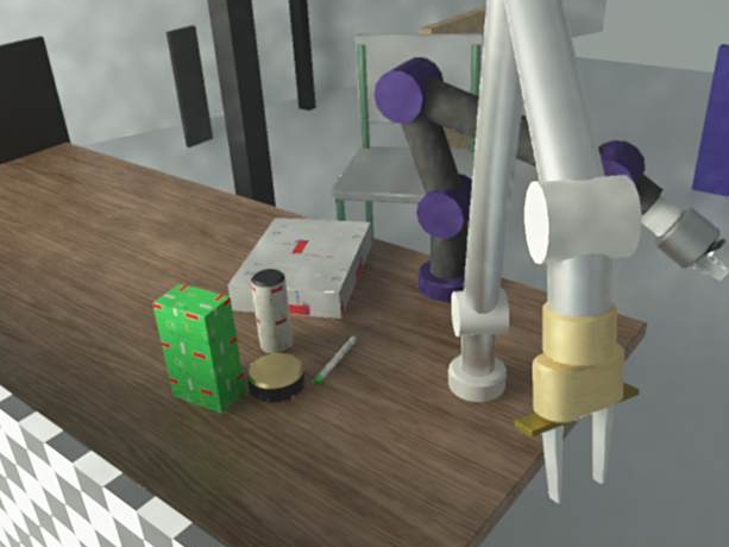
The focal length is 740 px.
the spot at pixel column 4, row 541 or the can seen at column 271, row 310 in front: The spot at pixel column 4, row 541.
deeper of the box seen at column 200, row 346 and the spot at pixel column 438, row 334: The spot at pixel column 438, row 334.
real distance the spot at pixel column 530, row 50 to the pen seen at column 334, row 360: 0.649 m.
